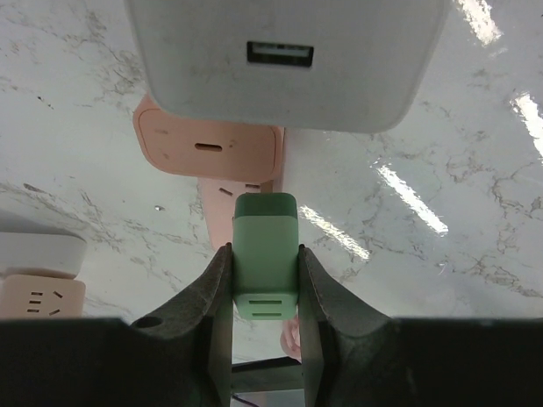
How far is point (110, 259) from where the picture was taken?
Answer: 12.7 inches.
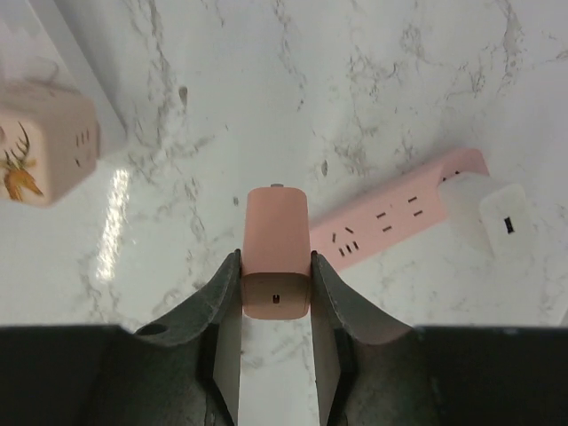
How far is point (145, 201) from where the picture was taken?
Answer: 11.5 inches.
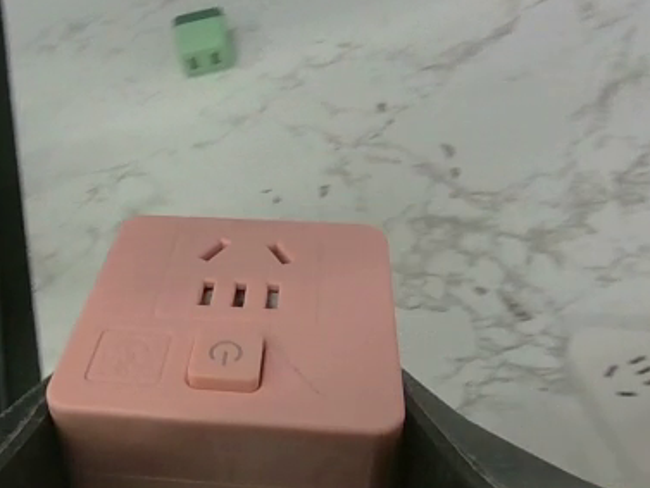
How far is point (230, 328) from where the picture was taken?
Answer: 4.7 inches.
